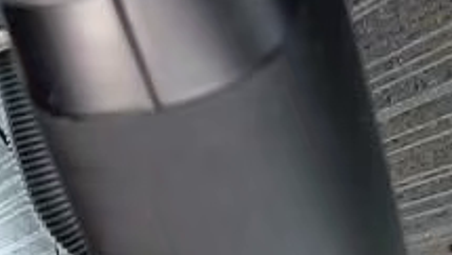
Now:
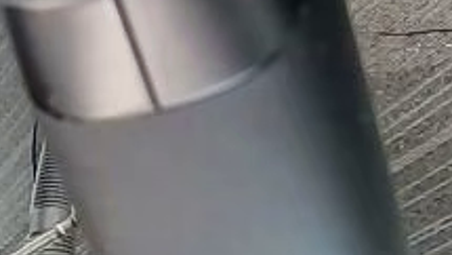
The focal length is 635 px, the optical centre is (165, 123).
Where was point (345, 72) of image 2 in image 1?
on the gripper
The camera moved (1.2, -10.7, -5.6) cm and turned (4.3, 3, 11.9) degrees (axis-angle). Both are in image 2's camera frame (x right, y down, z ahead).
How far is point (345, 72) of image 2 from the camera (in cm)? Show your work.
Same point in image 1: it moves with the camera, so can't triangulate
Depth by eye ≈ 5.3 cm
